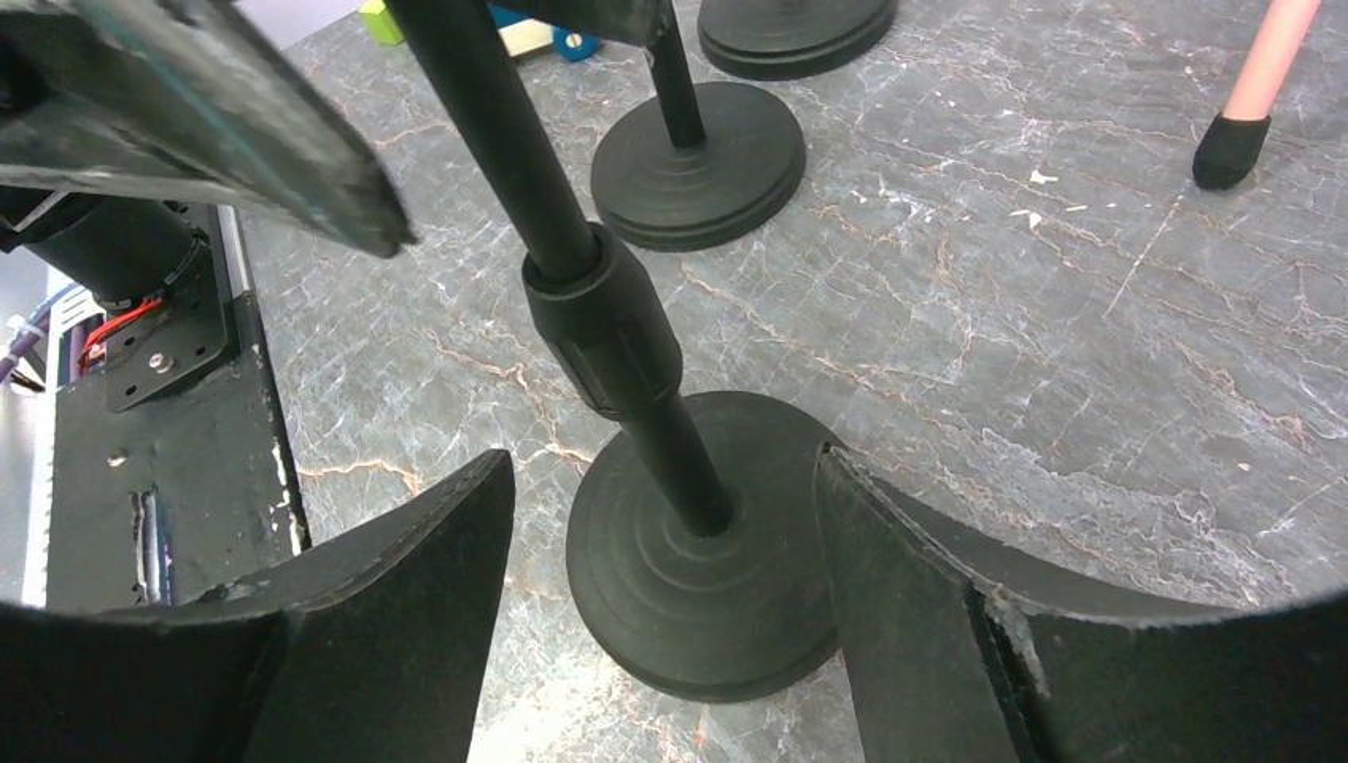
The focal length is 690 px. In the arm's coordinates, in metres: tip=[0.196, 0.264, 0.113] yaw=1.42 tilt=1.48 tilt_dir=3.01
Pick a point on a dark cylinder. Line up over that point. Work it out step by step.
Dark cylinder: at (437, 32)
Going straight down, the gripper lands at: (727, 587)
Error right in the image ≈ -0.010 m
Error up in the image ≈ 0.018 m
Image right, in the arm's axes = (cos(yaw), sin(yaw)) = (cos(1.42), sin(1.42)) = (0.150, 0.989)
Image up, in the arm's axes = (-sin(yaw), cos(yaw)) = (-0.989, 0.150)
Move = error right × image right + error up × image up = -0.010 × (0.150, 0.989) + 0.018 × (-0.989, 0.150) = (-0.019, -0.007) m
Target = tip + move = (0.196, 0.264) + (-0.019, -0.007) = (0.177, 0.257) m
Distance to move = √((-0.019)² + (-0.007)²) = 0.02025 m
Lined up before moving (within 0.02 m)? 0.02025 ≥ 0.02, so no
